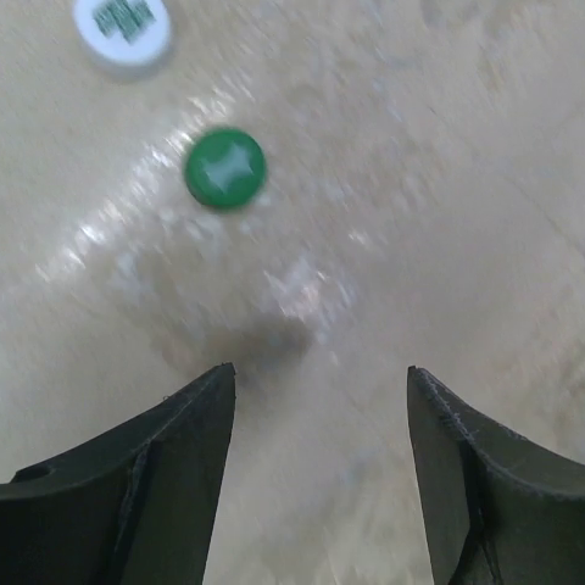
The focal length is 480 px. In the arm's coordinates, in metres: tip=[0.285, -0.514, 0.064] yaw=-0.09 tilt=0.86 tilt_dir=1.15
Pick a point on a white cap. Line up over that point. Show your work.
White cap: at (121, 24)
Spot straight below the gripper: (279, 351)
Gap right in the image ~ -0.057 m
Gap up in the image ~ 0.112 m
Image right, in the arm's axes = (cos(yaw), sin(yaw)) = (cos(-0.09), sin(-0.09)) = (0.996, -0.090)
Image up, in the arm's axes = (-sin(yaw), cos(yaw)) = (0.090, 0.996)
Move = gap right * image right + gap up * image up = -0.057 * (0.996, -0.090) + 0.112 * (0.090, 0.996) = (-0.047, 0.117) m
Goal = tip + move = (0.285, -0.514) + (-0.047, 0.117) = (0.238, -0.397) m
Distance to move = sqrt((-0.047)**2 + 0.117**2) = 0.126 m
Already lined up (within 0.02 m)? 0.126 >= 0.02, so no
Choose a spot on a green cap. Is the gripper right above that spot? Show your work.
Green cap: at (226, 168)
Spot straight below the gripper: (279, 351)
Gap right in the image ~ -0.023 m
Gap up in the image ~ 0.068 m
Image right, in the arm's axes = (cos(yaw), sin(yaw)) = (cos(-0.09), sin(-0.09)) = (0.996, -0.090)
Image up, in the arm's axes = (-sin(yaw), cos(yaw)) = (0.090, 0.996)
Move = gap right * image right + gap up * image up = -0.023 * (0.996, -0.090) + 0.068 * (0.090, 0.996) = (-0.017, 0.070) m
Goal = tip + move = (0.285, -0.514) + (-0.017, 0.070) = (0.268, -0.444) m
Distance to move = sqrt((-0.017)**2 + 0.070**2) = 0.072 m
Lined up (within 0.02 m)? 0.072 >= 0.02, so no
